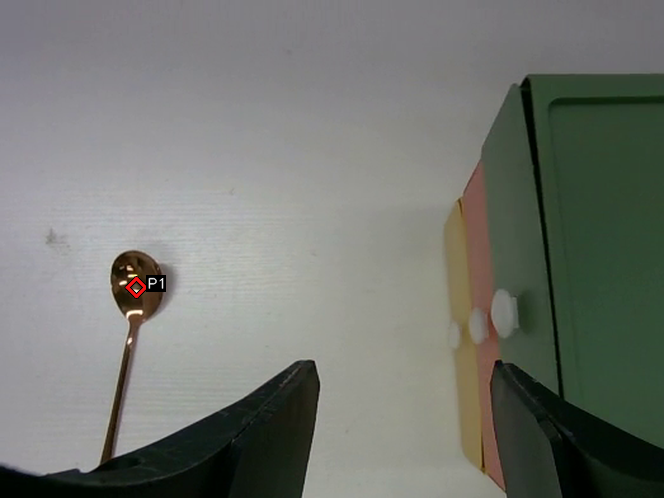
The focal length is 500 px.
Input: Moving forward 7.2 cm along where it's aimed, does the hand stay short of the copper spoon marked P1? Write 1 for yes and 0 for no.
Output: 1
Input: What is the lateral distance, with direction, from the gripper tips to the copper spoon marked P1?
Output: Left: 19.3 cm.
